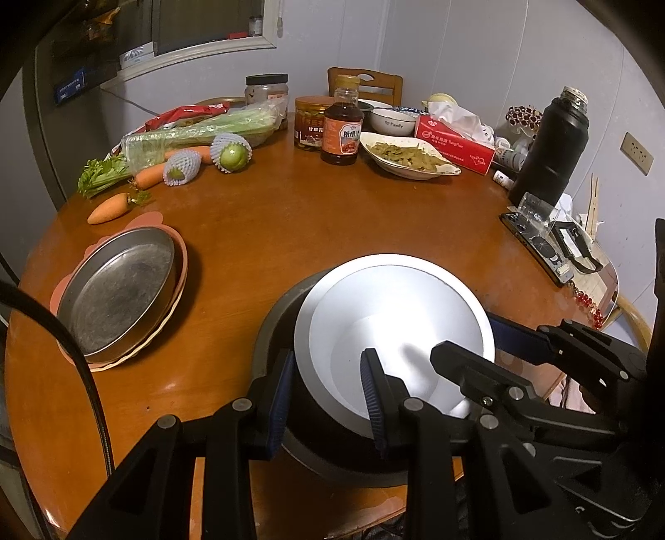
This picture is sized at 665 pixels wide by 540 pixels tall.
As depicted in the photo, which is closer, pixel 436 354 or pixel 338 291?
pixel 436 354

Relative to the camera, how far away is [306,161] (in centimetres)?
38.1

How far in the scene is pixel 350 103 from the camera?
1.016 ft

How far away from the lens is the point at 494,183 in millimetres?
443

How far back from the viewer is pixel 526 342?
110mm

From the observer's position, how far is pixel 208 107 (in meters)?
0.344

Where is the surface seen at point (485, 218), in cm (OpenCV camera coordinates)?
(24.6, -11.4, 33.8)

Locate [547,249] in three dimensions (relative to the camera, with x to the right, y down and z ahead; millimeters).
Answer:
(353, -67, 298)

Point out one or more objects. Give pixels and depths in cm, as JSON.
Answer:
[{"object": "dark bowl", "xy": [283, 328], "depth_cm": 14.8}, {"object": "white plate", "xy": [394, 328], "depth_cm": 16.1}, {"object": "metal pan", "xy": [116, 291], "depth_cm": 17.0}, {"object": "round table", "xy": [312, 220], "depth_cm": 28.3}]

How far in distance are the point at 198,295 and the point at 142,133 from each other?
0.339 m

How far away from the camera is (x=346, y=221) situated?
0.944 ft

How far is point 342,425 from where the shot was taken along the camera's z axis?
10.3 centimetres

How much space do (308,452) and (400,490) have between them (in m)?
0.082

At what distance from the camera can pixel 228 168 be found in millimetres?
327

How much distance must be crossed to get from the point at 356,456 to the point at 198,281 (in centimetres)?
19.7

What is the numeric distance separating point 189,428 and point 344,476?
0.077 meters

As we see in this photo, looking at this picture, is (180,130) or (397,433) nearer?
(397,433)

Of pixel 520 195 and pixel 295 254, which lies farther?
pixel 520 195
